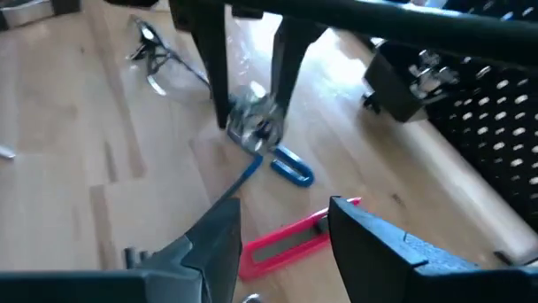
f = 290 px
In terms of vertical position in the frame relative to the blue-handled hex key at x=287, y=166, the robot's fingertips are further down.
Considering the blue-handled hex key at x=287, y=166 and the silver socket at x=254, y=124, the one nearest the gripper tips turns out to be the silver socket.
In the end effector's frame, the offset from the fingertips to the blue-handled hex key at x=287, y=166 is 1.7 cm to the right, 5.2 cm down and 17.8 cm forward.
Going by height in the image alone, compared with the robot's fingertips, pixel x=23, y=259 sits lower.
